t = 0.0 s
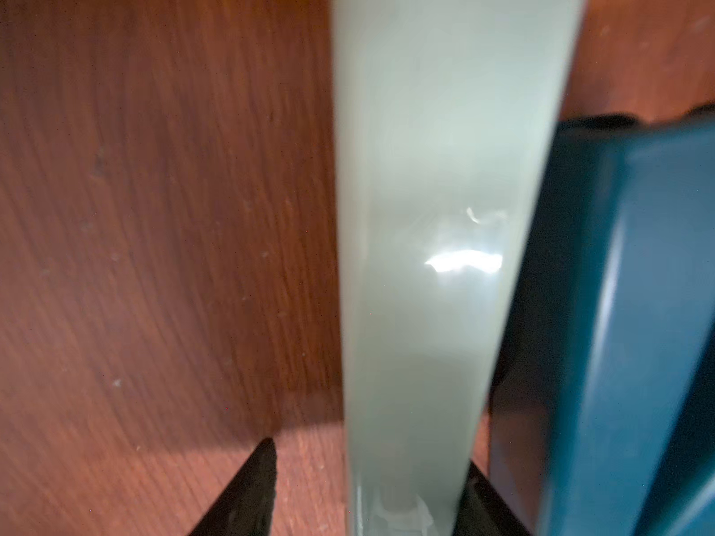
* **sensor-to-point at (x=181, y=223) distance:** 73 mm
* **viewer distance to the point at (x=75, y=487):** 102 mm
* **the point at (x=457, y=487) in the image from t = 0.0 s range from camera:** 68 mm
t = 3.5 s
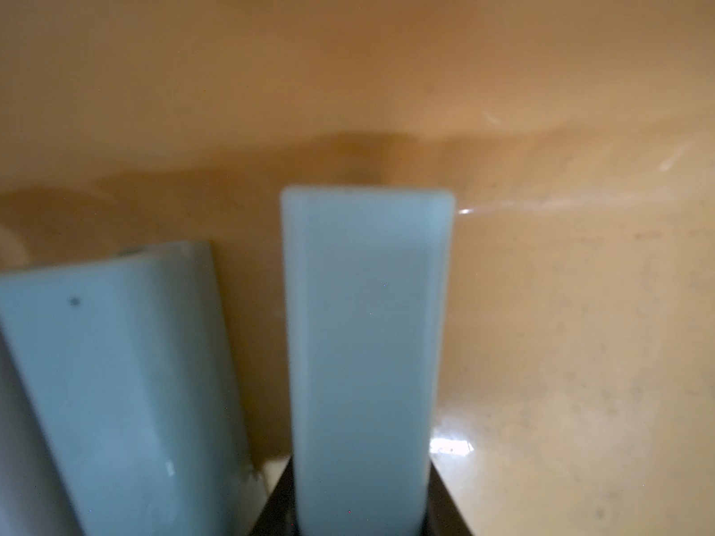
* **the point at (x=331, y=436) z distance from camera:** 61 mm
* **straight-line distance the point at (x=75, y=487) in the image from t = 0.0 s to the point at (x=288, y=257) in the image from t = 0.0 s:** 109 mm
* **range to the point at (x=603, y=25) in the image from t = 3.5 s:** 70 mm
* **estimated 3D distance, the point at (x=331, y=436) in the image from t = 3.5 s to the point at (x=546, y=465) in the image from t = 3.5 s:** 82 mm
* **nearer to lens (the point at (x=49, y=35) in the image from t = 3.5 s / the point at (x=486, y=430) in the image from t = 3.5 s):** The point at (x=49, y=35) in the image from t = 3.5 s
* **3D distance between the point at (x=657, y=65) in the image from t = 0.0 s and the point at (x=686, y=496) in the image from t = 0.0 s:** 101 mm
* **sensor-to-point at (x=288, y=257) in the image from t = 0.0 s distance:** 77 mm
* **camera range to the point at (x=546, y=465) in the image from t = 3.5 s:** 97 mm
